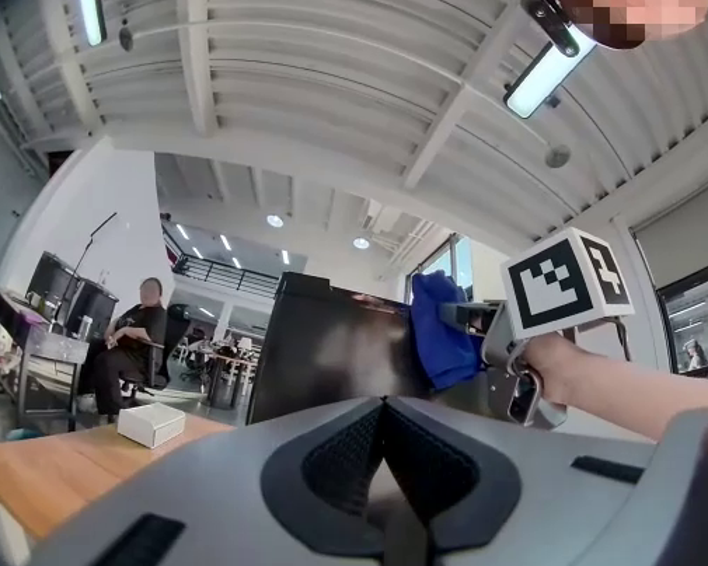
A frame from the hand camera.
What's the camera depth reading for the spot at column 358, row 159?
1.80 meters
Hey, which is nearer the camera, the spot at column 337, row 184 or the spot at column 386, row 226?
The spot at column 337, row 184
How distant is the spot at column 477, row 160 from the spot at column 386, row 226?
4.21 meters
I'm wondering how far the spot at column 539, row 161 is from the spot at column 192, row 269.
7.35 meters
